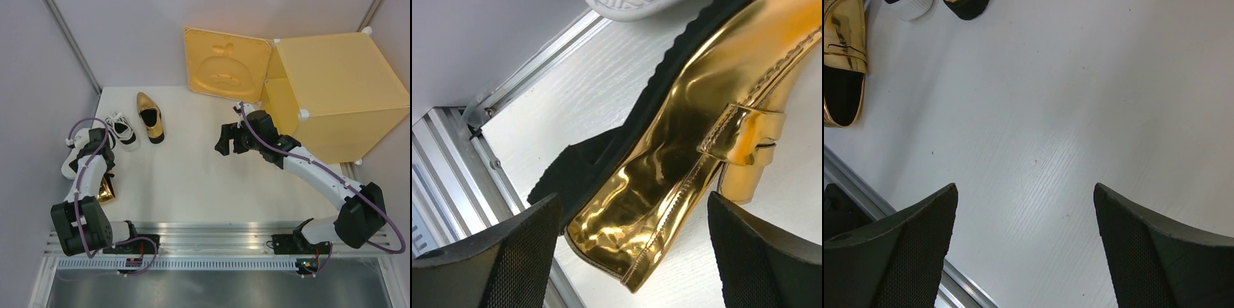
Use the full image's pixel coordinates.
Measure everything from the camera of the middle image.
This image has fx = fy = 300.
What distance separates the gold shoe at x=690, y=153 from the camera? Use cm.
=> about 15.8 cm
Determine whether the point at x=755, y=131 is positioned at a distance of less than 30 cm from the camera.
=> yep
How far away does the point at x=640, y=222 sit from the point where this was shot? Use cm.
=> about 18.3 cm
